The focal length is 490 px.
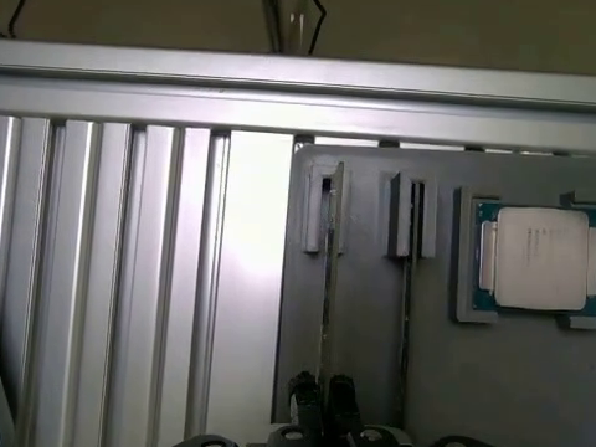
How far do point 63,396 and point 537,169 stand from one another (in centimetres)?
23.8

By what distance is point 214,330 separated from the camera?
8.73 inches

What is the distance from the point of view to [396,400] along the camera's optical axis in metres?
0.212

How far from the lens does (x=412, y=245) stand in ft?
0.690

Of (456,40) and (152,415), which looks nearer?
(152,415)

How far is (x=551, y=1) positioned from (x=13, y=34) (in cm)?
118.6

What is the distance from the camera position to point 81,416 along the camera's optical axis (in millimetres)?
218

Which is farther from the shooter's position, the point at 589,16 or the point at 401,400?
the point at 589,16

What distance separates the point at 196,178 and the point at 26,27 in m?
1.107

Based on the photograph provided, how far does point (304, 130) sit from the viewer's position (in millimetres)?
230

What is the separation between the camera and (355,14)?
3.565 ft

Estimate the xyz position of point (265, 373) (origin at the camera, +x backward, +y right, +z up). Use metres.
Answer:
(-0.219, -0.015, -0.068)

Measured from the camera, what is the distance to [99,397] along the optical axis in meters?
0.219

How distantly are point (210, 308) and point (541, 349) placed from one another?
0.149 m

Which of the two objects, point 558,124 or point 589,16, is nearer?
point 558,124

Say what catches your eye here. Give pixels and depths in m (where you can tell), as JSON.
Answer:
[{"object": "ram", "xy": [327, 271]}, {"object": "grey holder tray", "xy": [529, 405], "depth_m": 0.211}, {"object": "square silver processor", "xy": [538, 258], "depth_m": 0.205}]

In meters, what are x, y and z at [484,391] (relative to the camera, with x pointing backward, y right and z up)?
(-0.212, 0.082, -0.074)

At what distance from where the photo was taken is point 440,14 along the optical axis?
1086mm
